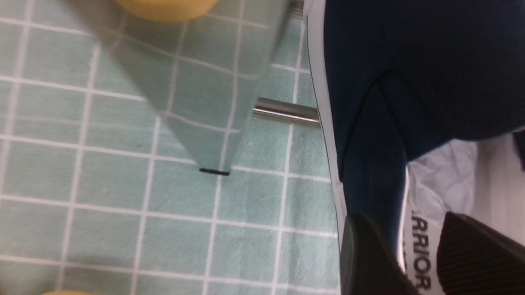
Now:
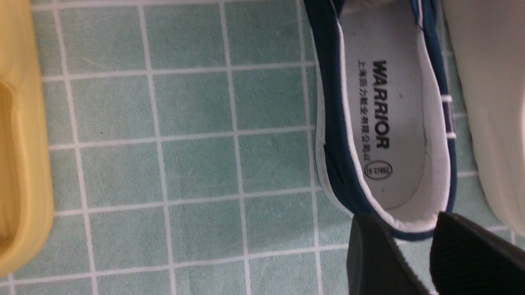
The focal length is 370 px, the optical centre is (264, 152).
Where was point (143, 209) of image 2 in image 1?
out of view
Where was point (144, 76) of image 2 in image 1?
out of view
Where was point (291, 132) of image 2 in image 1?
out of view
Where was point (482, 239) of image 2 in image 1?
on the gripper
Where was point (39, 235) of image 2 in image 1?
out of view
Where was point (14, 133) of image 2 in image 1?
out of view
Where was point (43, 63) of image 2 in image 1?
out of view
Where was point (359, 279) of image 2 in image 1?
on the gripper
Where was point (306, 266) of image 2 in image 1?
out of view
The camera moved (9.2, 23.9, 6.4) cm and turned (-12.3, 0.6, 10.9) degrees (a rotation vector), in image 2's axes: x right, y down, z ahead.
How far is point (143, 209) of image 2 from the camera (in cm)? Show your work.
Match in image 1: out of view, so can't triangulate
Depth by eye ≈ 22.8 cm
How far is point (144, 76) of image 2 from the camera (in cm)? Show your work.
Match in image 1: out of view, so can't triangulate
Depth by eye ≈ 22.3 cm
